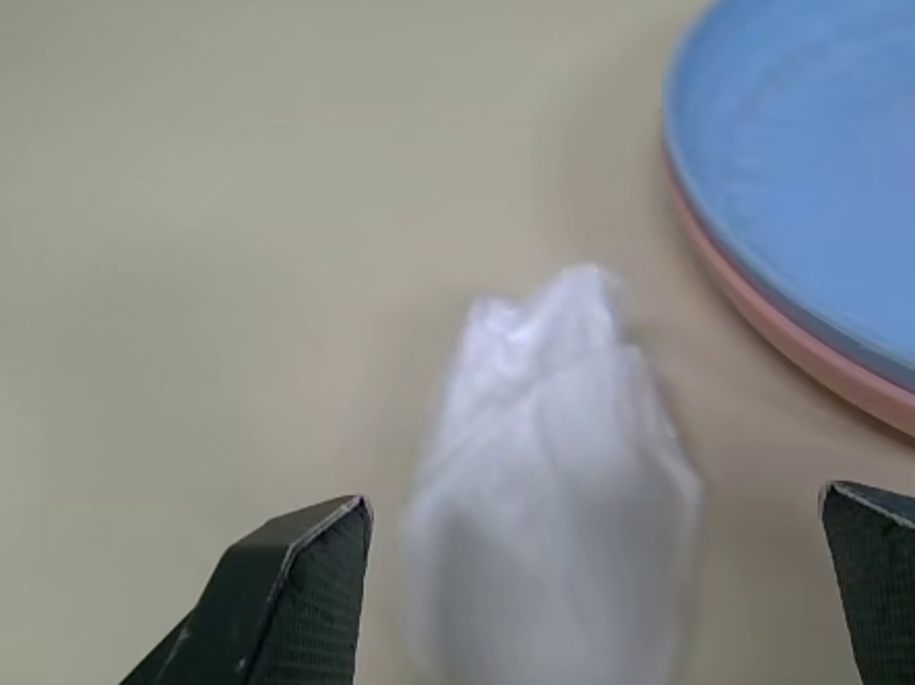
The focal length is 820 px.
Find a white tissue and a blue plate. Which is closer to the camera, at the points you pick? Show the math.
White tissue: pixel (550, 523), depth ≈ 13.5 cm
Blue plate: pixel (852, 108), depth ≈ 21.0 cm
Depths: 13.5 < 21.0
Closer: white tissue
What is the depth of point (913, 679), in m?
0.079
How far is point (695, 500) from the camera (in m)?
0.142
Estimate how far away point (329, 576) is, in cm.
8.4
